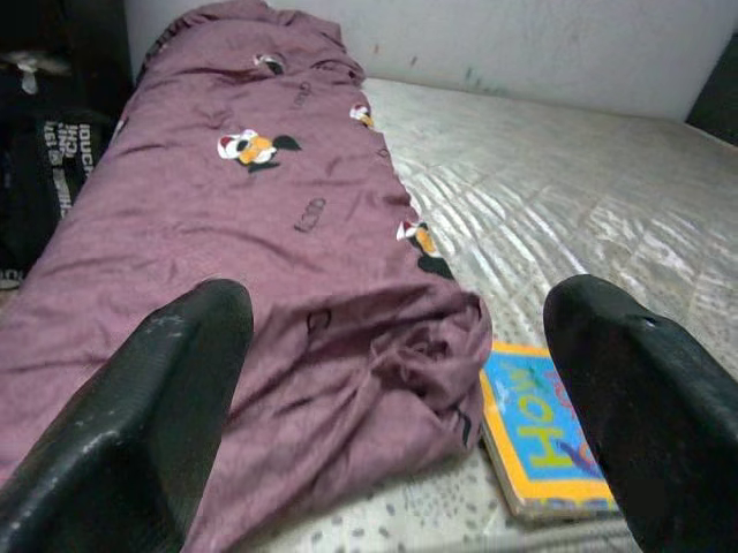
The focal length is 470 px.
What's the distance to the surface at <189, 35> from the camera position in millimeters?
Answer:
The surface at <189, 35> sits about 1068 mm away.
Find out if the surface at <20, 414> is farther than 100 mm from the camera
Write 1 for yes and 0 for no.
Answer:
1
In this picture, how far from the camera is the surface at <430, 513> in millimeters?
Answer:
The surface at <430, 513> sits about 323 mm away.
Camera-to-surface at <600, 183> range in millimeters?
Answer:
Its depth is about 954 mm.
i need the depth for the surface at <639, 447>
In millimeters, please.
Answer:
Roughly 70 mm.
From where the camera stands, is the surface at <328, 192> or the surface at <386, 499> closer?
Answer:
The closer one is the surface at <386, 499>.
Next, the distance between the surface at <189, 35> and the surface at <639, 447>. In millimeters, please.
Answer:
About 1240 mm.
